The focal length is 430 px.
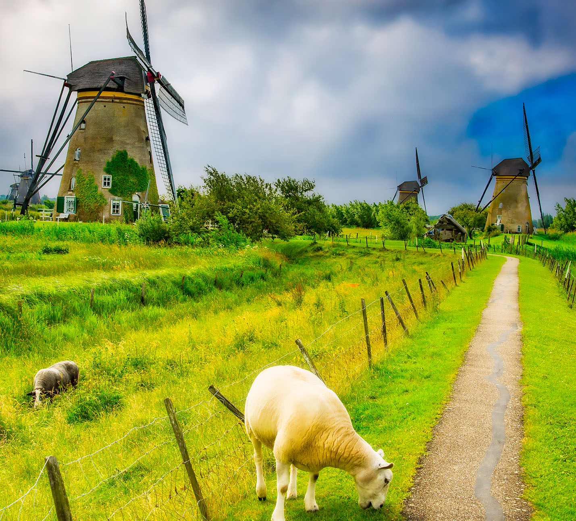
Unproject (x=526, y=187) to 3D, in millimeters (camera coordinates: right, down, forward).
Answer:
(39594, -12059, 70938)

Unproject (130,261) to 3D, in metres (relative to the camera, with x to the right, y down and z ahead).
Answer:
(-8.87, 0.07, 24.03)

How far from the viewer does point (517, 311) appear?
1725 cm

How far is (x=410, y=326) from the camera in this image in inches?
533

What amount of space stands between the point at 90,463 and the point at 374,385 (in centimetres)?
561

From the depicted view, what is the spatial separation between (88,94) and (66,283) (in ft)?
96.9

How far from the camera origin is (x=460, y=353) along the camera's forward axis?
1155cm

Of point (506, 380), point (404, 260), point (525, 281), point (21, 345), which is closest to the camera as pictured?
point (506, 380)

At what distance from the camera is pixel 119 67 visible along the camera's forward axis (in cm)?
4147

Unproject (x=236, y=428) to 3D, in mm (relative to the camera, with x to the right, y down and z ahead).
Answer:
(-905, 2919, 7430)

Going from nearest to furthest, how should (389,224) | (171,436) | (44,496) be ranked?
(44,496)
(171,436)
(389,224)

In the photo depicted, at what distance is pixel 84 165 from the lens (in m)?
40.6

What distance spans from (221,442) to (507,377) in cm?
670

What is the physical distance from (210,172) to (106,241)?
1463cm

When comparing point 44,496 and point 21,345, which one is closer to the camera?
point 44,496

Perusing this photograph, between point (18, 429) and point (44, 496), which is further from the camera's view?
point (18, 429)

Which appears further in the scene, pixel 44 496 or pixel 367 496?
pixel 44 496

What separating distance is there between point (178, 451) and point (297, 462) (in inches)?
138

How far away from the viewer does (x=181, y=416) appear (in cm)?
889

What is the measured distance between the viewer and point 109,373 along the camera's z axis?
38.8 feet

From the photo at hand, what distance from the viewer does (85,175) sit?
40250 millimetres

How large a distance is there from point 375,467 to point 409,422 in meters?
3.26

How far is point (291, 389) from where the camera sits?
16.0ft
